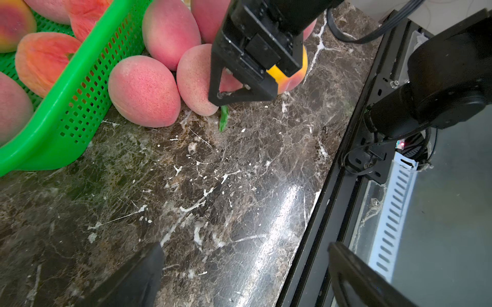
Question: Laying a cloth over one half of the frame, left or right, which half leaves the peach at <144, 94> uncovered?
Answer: right

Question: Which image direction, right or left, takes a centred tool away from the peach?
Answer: right

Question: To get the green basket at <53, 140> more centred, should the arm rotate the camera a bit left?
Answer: yes

